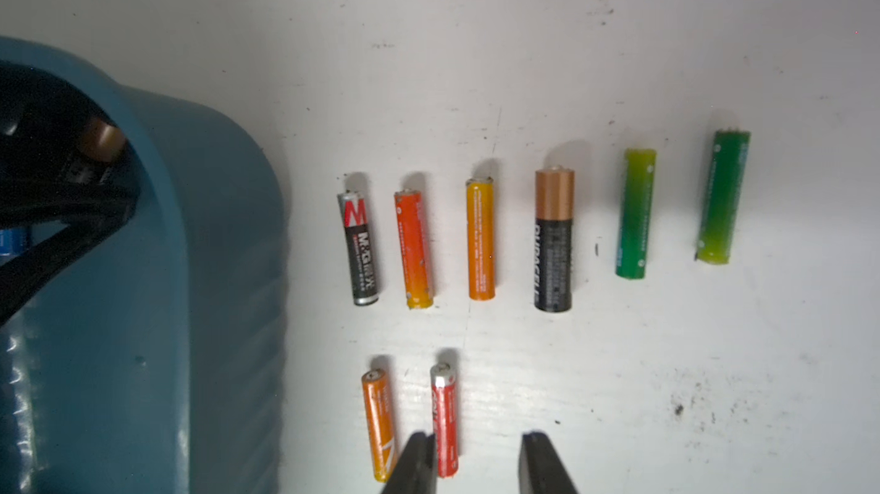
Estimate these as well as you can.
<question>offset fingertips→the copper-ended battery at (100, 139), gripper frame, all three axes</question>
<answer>146 millimeters to the left / 41 millimeters up / 97 millimeters forward.</answer>
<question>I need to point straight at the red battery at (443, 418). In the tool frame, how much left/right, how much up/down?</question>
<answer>9 millimeters to the left / 52 millimeters down.</answer>
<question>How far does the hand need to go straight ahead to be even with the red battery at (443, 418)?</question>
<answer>53 millimeters.</answer>
